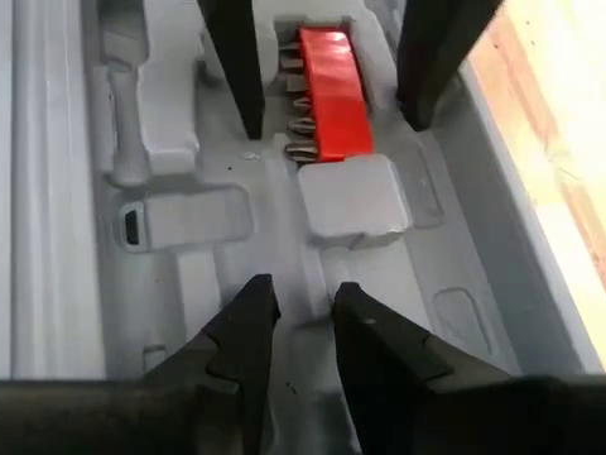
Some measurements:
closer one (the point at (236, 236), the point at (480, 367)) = The point at (480, 367).
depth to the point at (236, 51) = 102 mm.
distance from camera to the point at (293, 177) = 120 mm.
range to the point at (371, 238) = 112 mm.
